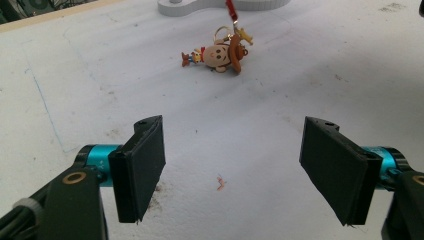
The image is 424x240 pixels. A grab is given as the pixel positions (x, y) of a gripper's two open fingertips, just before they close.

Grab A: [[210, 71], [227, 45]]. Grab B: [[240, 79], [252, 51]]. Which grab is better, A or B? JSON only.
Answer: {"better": "A", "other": "slips"}

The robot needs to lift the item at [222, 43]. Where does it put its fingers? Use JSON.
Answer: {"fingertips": [[203, 75], [210, 43]]}

